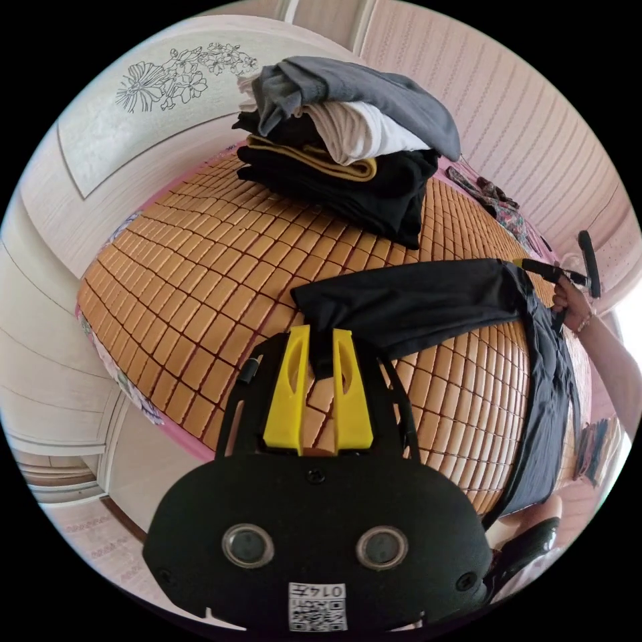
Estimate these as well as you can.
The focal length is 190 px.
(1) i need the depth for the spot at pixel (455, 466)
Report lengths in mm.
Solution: 170 millimetres
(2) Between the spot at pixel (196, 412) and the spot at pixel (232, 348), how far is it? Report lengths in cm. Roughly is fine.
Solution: 8 centimetres
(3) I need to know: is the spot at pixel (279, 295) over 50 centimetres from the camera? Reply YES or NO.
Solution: NO
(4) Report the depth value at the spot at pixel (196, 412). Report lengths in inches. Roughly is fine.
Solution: 6 inches
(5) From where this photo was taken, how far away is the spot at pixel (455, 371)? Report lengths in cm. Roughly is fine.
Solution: 22 centimetres
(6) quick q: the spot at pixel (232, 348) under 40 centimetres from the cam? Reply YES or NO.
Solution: YES
